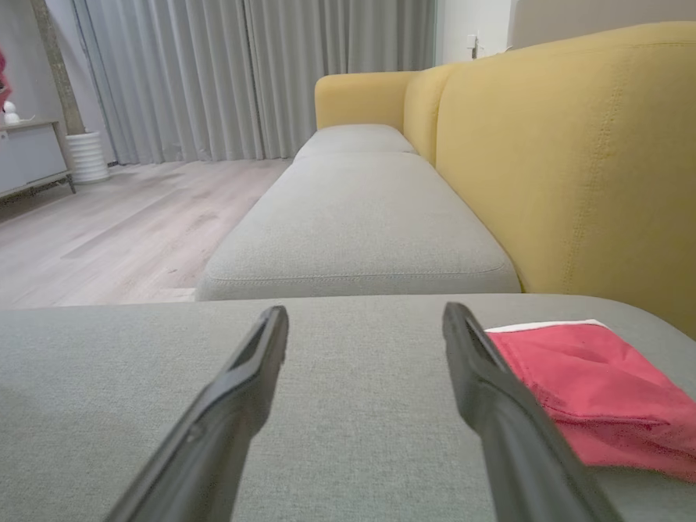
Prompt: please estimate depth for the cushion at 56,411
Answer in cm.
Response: The cushion at 56,411 sits about 30.4 cm away.

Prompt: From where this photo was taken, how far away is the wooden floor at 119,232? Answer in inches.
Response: Somewhere near 77.2 in.

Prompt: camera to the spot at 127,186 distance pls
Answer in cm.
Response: Its depth is about 291.9 cm.

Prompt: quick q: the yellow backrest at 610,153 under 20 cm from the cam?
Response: No

